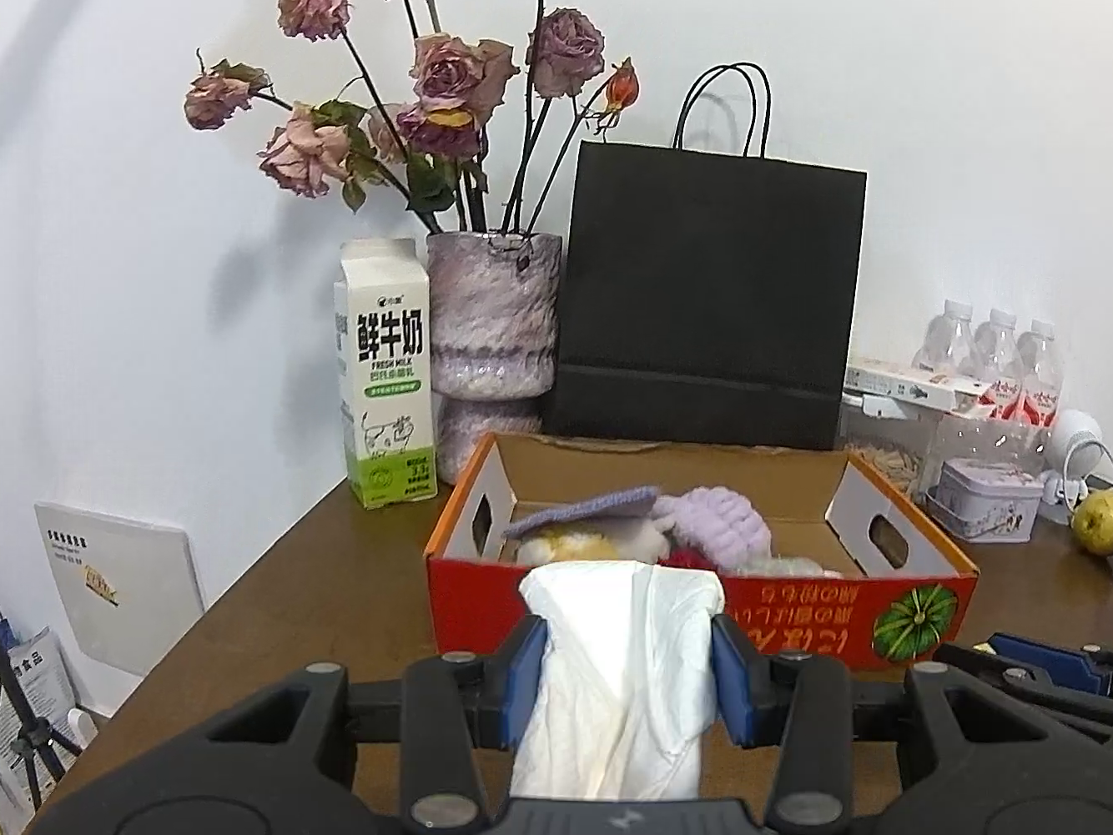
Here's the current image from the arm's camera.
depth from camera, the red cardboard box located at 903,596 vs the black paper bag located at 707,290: closer
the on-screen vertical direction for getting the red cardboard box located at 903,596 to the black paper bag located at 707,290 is up
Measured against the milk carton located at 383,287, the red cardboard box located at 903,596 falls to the right in the image.
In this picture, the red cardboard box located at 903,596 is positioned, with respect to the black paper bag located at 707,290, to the right.
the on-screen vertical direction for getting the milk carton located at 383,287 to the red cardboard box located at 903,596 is down
